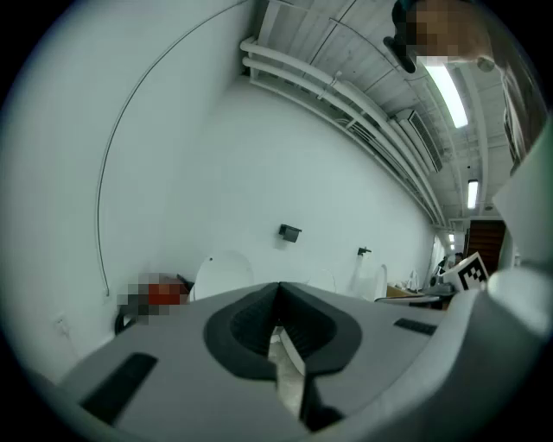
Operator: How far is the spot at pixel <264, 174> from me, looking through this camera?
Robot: 1.179 meters
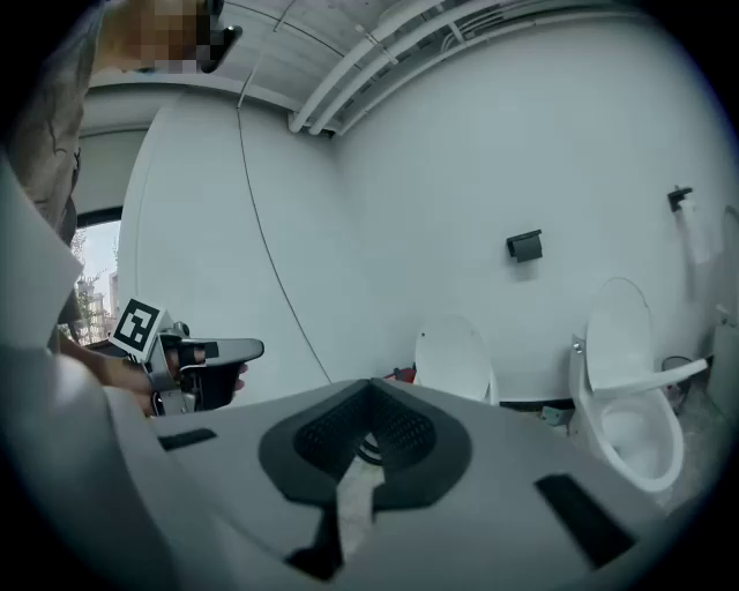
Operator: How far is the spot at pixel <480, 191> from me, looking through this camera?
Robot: 0.800 meters
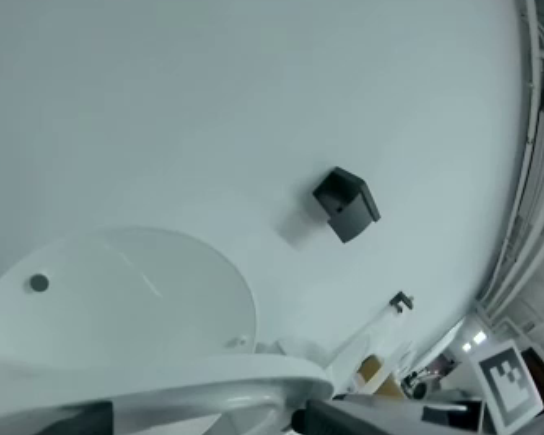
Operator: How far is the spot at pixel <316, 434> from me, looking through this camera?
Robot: 0.066 meters
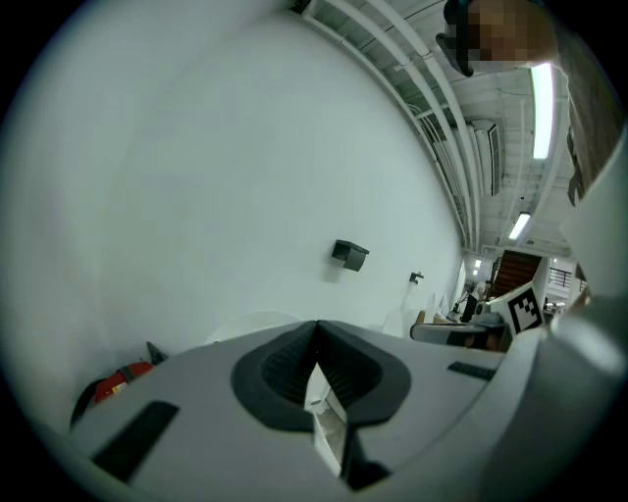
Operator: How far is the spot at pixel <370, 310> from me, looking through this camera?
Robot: 1.070 meters
